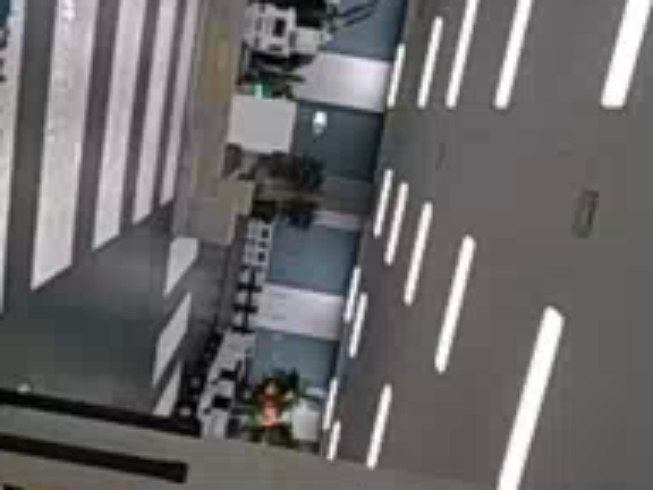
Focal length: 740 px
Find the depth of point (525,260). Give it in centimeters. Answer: Estimated at 514.5 centimeters.
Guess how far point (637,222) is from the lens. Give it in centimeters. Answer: 363.3 centimeters.
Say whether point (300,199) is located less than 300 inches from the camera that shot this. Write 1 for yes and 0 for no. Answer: 0
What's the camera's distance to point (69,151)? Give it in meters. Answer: Point (69,151) sits about 3.402 meters away.
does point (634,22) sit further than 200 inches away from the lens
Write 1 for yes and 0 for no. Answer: 0
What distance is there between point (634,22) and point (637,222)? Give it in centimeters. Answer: Best guess: 116.8 centimeters.
